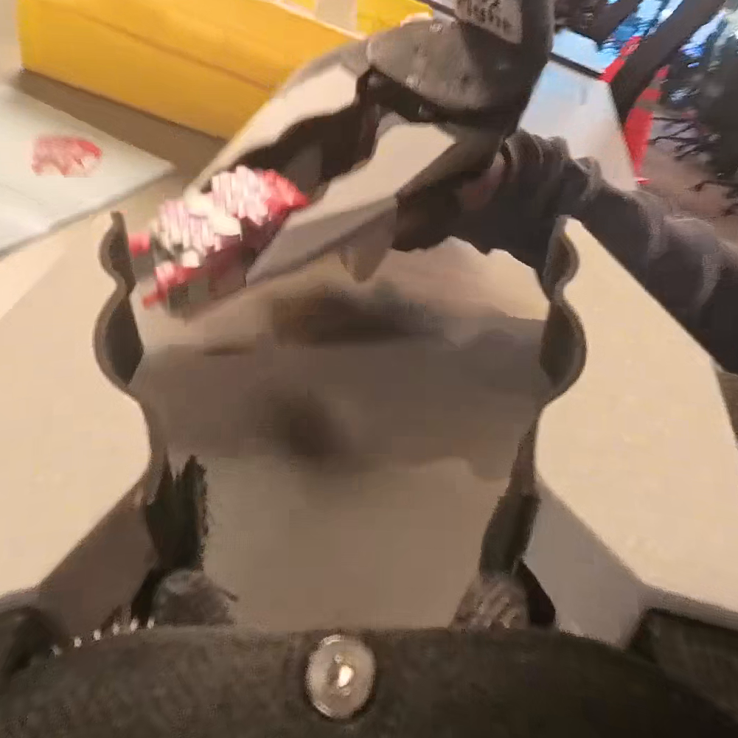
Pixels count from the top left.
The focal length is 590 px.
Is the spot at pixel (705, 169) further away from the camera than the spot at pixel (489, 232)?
yep

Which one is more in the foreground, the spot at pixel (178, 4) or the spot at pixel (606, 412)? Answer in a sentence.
Weighing the spot at pixel (178, 4) against the spot at pixel (606, 412) for camera distance, the nearer is the spot at pixel (606, 412).

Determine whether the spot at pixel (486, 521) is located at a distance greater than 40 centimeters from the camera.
nope

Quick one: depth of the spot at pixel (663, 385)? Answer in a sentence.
The distance from the camera to the spot at pixel (663, 385) is 8.8 centimeters.

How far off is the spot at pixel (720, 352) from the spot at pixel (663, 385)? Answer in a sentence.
Measured point to point, the spot at pixel (663, 385) and the spot at pixel (720, 352) are 30.0 centimeters apart.

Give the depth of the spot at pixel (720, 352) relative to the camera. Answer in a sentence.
The z-distance from the camera to the spot at pixel (720, 352) is 34.4 centimeters.

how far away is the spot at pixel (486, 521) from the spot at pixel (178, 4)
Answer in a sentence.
The segment joining the spot at pixel (178, 4) and the spot at pixel (486, 521) has a length of 33.3 centimeters.

